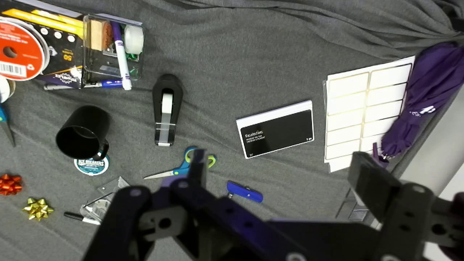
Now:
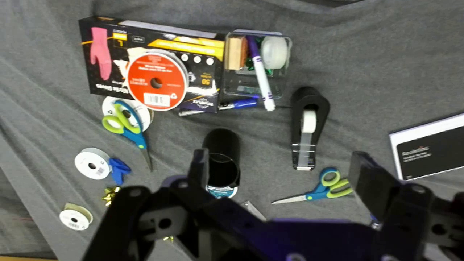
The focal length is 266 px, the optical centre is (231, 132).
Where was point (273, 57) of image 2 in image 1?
[131, 43]
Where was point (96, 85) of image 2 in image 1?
out of view
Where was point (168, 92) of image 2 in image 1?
[24, 63]
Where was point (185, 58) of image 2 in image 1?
[45, 32]
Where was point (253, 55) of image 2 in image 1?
[115, 39]
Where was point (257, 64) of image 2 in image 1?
[119, 47]
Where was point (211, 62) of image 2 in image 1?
[72, 39]
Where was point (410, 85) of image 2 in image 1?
[248, 81]
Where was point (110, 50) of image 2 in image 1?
out of view
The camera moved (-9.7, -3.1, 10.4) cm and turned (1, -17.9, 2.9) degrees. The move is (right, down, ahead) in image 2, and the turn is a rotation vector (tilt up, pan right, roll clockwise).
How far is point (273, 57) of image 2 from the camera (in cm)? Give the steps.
In image 1: (131, 43)
Lens distortion: small
With the camera's turn undone = (131, 43) rotated by (-1, 17.9, -2.9) degrees = (215, 57)
Disparity in x = 215 - 273 = -58 px
Pixels from centre = 215 - 231 = -16 px
Depth = (focal length · move right - pixels from centre · move ahead) / disparity = (266 · (-9.7) - (-16) · 10.4) / (-58) = (-2580.2 - (-166.4)) / (-58) = -2413.8 / (-58) = 41.6 cm
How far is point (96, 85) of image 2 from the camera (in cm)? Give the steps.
In image 1: out of view, so can't triangulate
Depth by eye ≈ 49.1 cm
